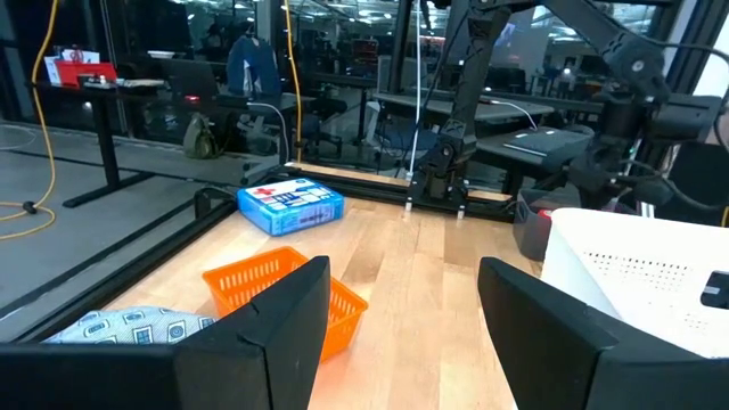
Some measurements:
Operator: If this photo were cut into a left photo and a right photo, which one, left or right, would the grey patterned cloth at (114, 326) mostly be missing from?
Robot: right
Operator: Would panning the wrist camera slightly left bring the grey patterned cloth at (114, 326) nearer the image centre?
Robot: yes
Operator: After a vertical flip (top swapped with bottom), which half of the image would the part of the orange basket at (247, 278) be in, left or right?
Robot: left
